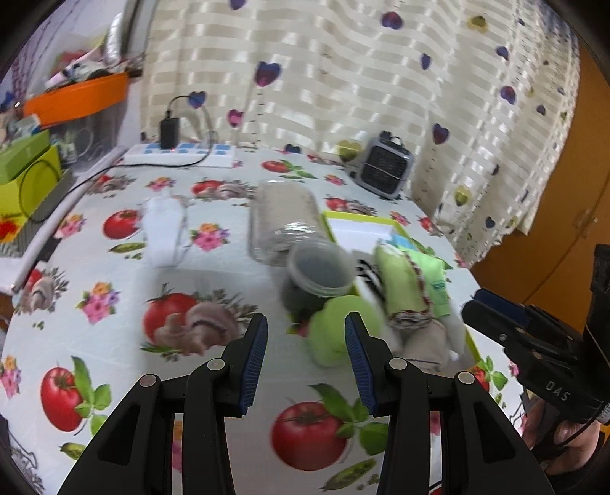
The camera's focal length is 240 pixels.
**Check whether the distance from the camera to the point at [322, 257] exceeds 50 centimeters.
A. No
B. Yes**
A

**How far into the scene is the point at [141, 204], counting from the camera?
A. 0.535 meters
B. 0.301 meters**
B

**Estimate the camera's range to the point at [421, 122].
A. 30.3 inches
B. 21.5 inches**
B

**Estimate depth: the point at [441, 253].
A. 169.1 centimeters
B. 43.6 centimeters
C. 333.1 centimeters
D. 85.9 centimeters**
B

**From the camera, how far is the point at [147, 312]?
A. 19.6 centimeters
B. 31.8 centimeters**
A

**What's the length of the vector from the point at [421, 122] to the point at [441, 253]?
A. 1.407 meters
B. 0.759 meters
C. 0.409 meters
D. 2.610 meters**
C

